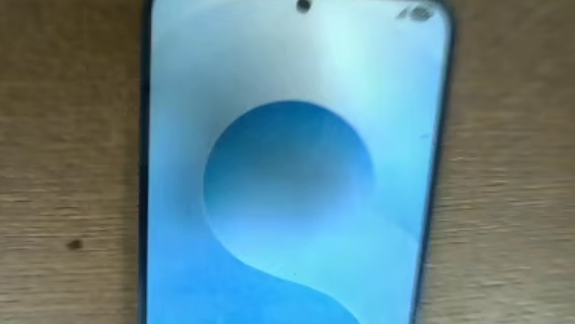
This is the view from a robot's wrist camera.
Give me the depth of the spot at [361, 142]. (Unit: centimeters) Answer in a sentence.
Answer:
Seen from the camera, the spot at [361, 142] lies at a depth of 12.7 cm.
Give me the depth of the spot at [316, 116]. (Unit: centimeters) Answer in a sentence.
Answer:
Seen from the camera, the spot at [316, 116] lies at a depth of 12.6 cm.
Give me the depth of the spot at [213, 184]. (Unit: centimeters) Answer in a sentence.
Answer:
Seen from the camera, the spot at [213, 184] lies at a depth of 12.7 cm.
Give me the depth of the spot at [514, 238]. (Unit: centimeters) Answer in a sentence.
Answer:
Seen from the camera, the spot at [514, 238] lies at a depth of 14.4 cm.
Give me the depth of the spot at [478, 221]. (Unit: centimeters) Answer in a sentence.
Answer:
Seen from the camera, the spot at [478, 221] lies at a depth of 14.2 cm.
